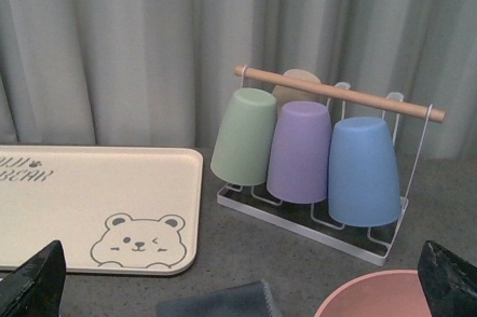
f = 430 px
Is the blue cup at [364, 197]'s width under 100 millimeters?
Yes.
Sanity check: how long is the purple cup at [299, 155] really? Answer in a sentence.
It comes to about 118 millimeters.
For a 36 millimeters opening, is the purple cup at [299, 155] narrow enough?
No.
how long is the thing, the blue cup at [364, 197]
Answer in a sentence.
It comes to about 118 millimeters.
What's the range from the camera to the purple cup at [299, 155]? Tell me briefly.
486 millimeters.
If I'm looking through this camera, how far away is the blue cup at [364, 197]? Answer in a sentence.
The blue cup at [364, 197] sits about 455 millimeters away.
